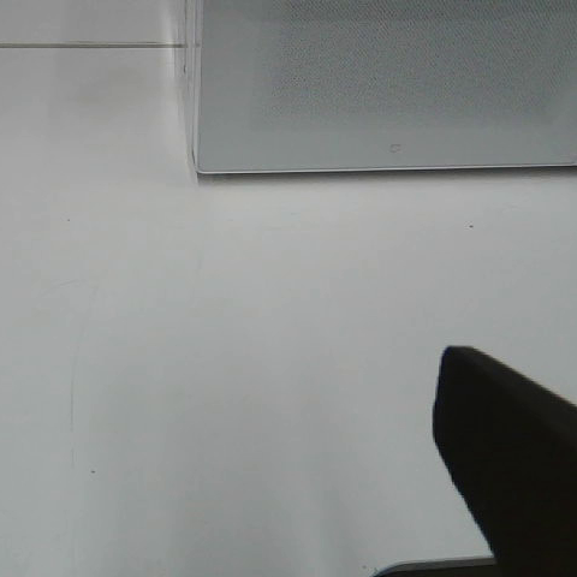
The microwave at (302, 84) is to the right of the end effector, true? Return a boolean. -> true
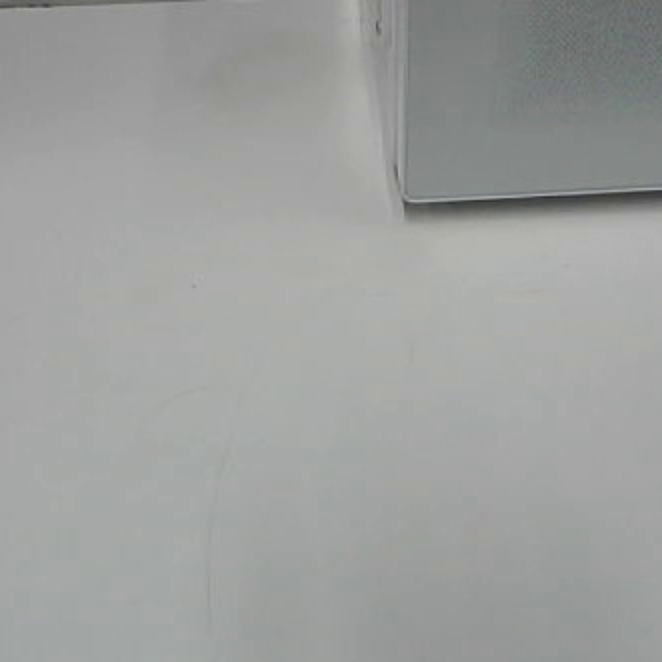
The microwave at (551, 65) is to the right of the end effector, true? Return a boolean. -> true
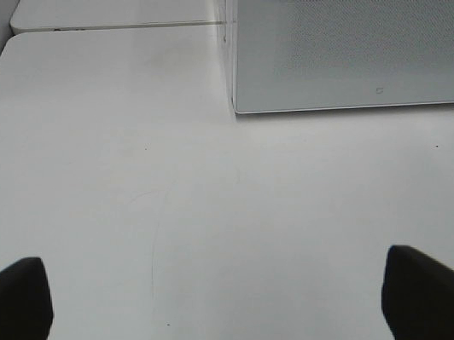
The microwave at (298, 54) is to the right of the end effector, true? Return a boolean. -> true
